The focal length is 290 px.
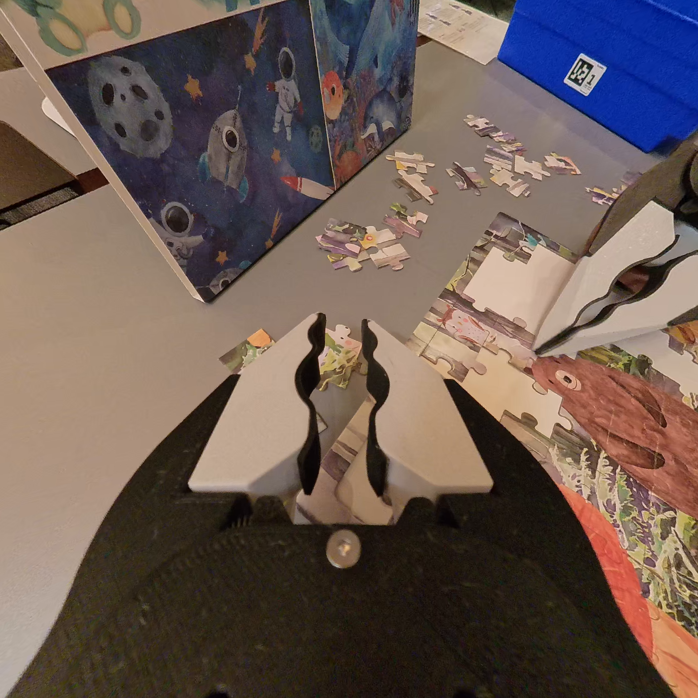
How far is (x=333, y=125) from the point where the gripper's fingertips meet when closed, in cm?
17.0

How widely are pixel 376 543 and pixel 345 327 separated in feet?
0.503

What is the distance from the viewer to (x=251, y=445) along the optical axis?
2.85 inches

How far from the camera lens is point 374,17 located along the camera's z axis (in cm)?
21.5

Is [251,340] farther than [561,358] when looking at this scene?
No

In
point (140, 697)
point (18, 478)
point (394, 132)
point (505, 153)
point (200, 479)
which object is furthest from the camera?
point (505, 153)

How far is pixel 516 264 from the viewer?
25.0 centimetres

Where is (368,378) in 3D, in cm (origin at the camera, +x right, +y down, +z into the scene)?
(0.8, 1.2, 11.6)

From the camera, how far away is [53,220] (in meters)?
0.199

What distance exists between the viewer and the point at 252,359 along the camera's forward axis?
0.176 m

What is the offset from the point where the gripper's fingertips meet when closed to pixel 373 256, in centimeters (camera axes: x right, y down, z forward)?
(1.9, -5.7, 7.6)

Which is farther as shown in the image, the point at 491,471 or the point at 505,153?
the point at 505,153

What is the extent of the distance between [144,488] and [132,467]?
10.4 cm

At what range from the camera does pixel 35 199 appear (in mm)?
207

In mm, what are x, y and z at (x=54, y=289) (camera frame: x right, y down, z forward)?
(-178, -36, 177)

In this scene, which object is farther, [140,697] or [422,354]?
[422,354]

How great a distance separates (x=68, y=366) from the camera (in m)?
0.158

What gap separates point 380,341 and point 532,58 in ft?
1.884

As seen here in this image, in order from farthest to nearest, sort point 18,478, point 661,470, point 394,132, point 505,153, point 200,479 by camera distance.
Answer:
1. point 505,153
2. point 394,132
3. point 661,470
4. point 18,478
5. point 200,479

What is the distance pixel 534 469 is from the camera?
2.67 inches

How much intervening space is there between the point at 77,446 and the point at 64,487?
1.8 centimetres

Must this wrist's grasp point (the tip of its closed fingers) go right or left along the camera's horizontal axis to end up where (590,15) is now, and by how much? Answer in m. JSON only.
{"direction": "right", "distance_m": 0.295}

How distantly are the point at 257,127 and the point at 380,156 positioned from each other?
16.1 centimetres

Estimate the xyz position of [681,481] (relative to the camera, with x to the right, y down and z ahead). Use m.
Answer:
(0.205, 0.082, 0.181)

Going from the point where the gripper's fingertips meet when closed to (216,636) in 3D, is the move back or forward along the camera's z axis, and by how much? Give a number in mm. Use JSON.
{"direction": "back", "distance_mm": 112}

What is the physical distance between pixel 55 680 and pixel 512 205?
369mm

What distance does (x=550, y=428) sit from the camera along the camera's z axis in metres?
0.184
